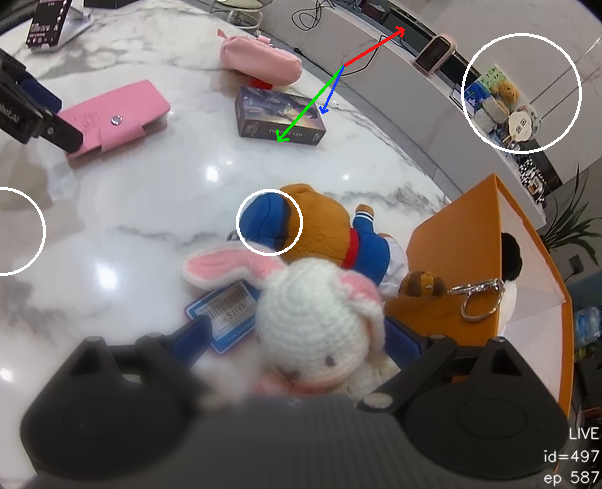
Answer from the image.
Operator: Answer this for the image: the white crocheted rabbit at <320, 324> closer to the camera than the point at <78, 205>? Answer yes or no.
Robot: yes
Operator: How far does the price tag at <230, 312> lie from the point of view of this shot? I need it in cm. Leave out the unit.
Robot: 18.0
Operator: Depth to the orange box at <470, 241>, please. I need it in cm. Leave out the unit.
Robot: 18.3
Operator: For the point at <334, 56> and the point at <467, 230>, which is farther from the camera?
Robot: point at <334, 56>
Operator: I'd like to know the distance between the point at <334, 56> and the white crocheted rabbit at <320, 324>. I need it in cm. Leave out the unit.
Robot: 145.4
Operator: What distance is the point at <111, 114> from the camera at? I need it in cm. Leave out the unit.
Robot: 18.3
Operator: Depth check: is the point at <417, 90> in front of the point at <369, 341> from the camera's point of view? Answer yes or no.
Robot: no
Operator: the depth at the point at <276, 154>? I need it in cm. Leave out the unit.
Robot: 26.4
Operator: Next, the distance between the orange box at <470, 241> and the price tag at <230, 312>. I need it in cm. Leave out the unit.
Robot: 18.1
